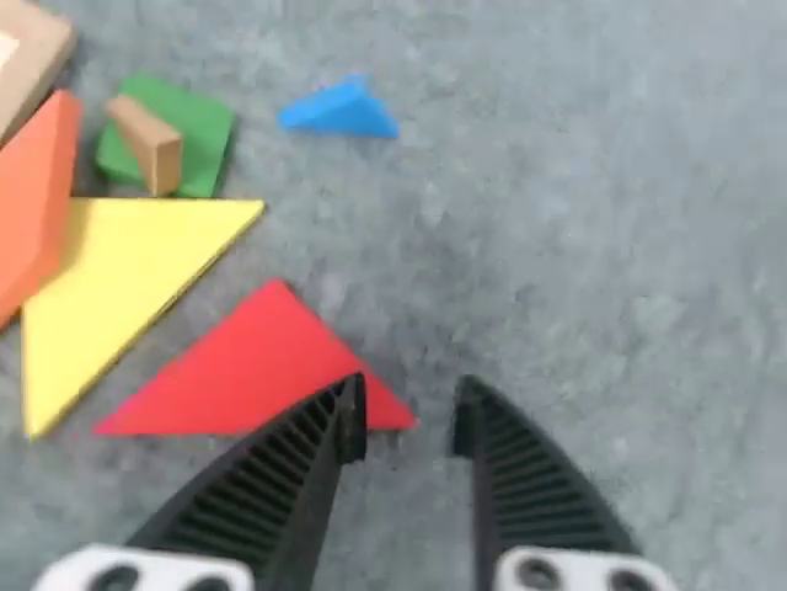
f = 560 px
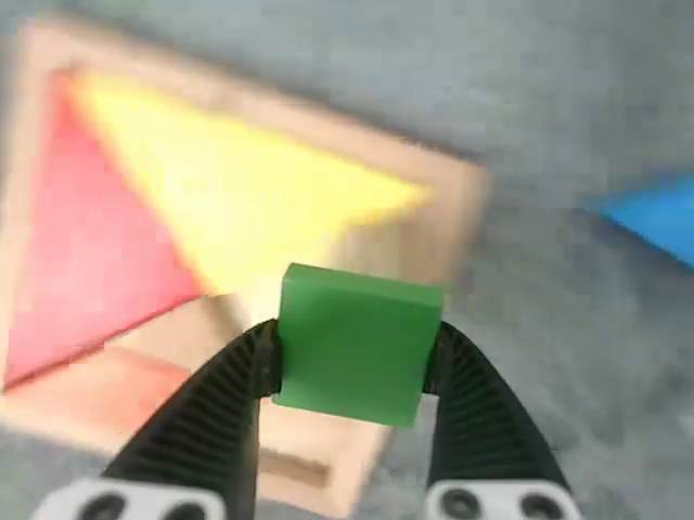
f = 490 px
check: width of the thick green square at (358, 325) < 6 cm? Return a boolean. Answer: true
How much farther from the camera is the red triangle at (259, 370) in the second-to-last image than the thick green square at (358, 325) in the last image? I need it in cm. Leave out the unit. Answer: 6.0
